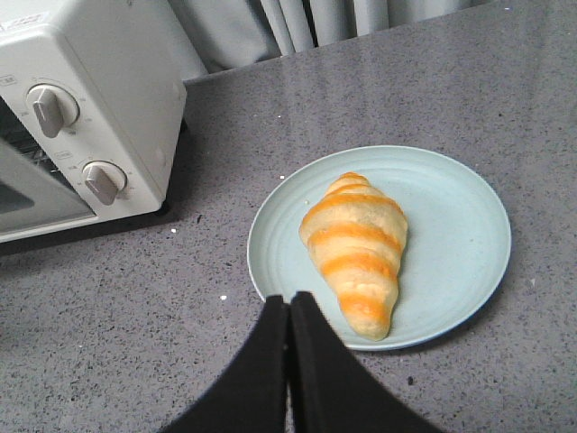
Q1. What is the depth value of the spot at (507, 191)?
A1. Approximately 0.376 metres.

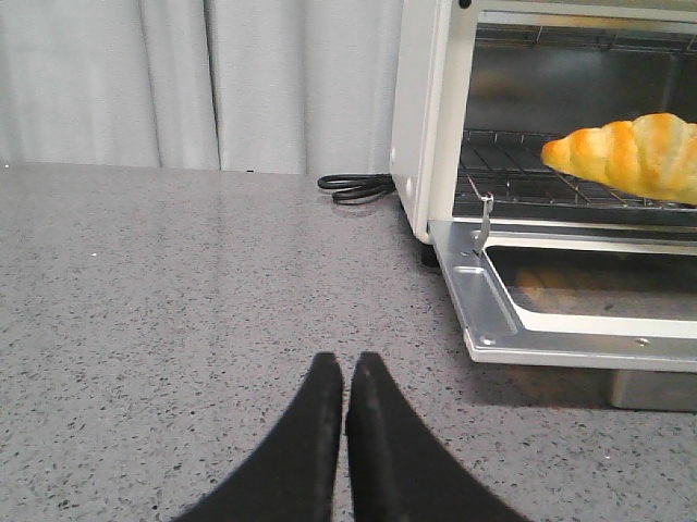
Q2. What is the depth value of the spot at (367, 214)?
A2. Approximately 0.532 metres.

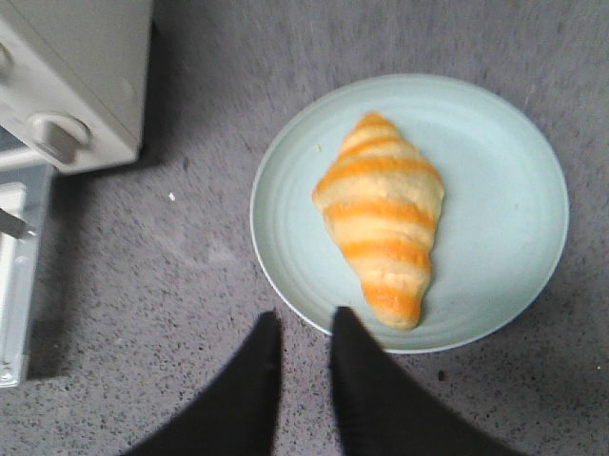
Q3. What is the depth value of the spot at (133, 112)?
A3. Approximately 0.356 metres.

